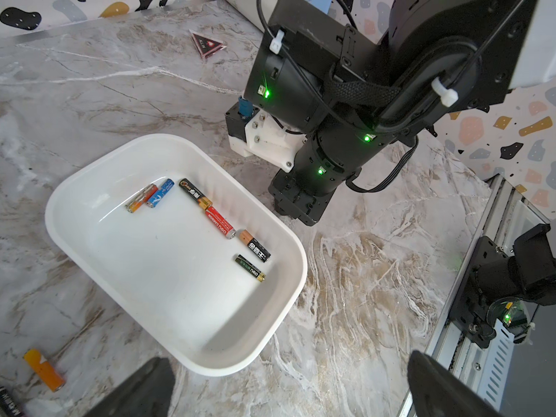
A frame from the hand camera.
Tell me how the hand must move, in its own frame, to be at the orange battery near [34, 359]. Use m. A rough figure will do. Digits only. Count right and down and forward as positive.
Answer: (-0.23, 0.11, 0.09)
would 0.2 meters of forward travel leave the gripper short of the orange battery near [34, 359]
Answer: No
